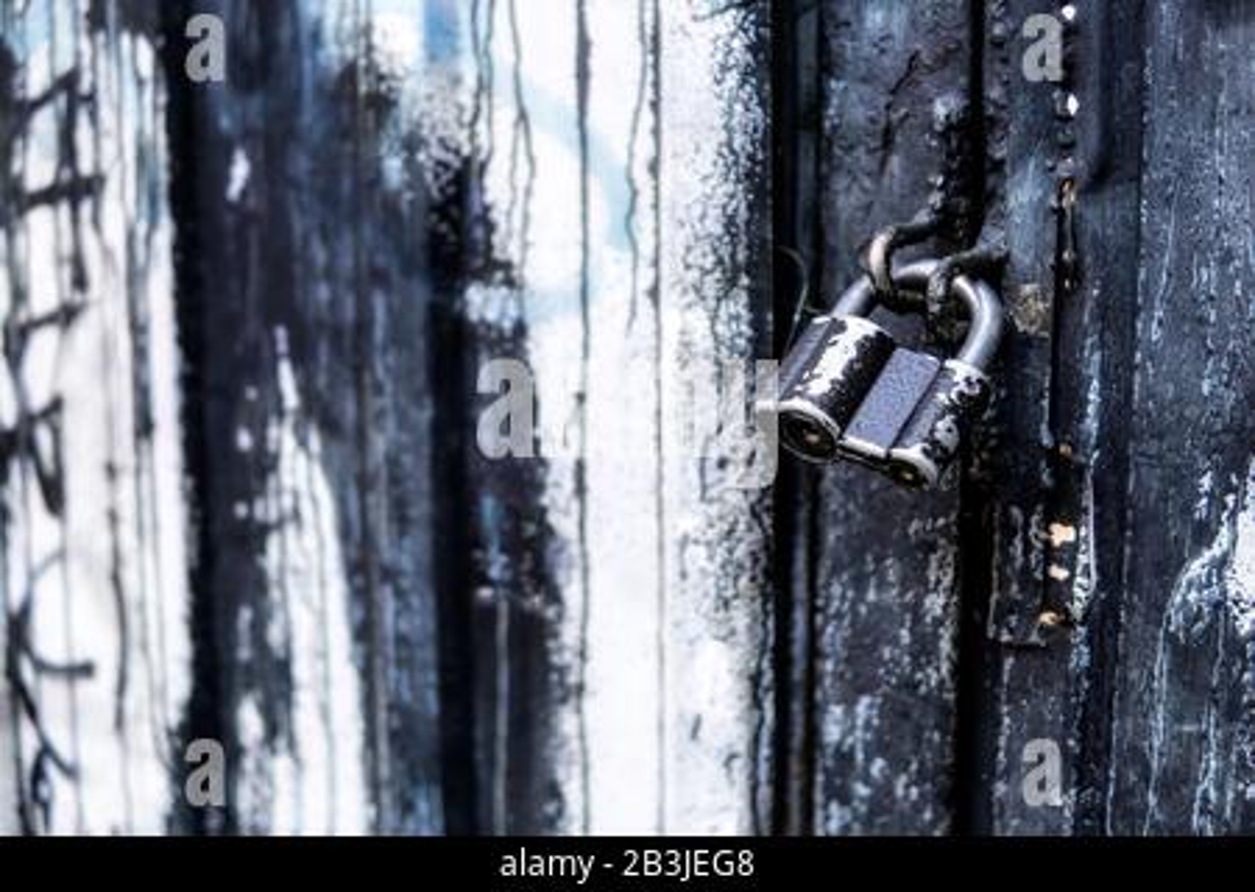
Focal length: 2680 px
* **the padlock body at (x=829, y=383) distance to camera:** 984 mm
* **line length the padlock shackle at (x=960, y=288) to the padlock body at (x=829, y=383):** 82 mm
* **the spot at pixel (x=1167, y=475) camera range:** 1079 mm
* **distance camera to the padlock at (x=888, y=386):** 991 mm
